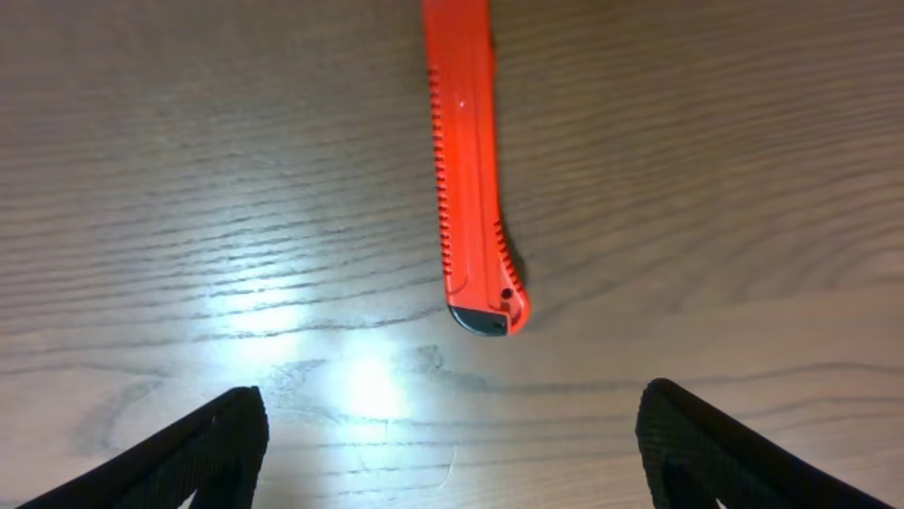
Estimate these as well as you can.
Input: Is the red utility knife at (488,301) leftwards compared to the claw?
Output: no
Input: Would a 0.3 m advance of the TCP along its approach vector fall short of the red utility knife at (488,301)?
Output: no
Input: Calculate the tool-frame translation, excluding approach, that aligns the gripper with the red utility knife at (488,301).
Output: right: 0.017 m; down: 0.033 m
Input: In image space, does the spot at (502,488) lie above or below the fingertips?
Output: below
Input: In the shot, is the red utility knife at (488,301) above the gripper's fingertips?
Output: yes
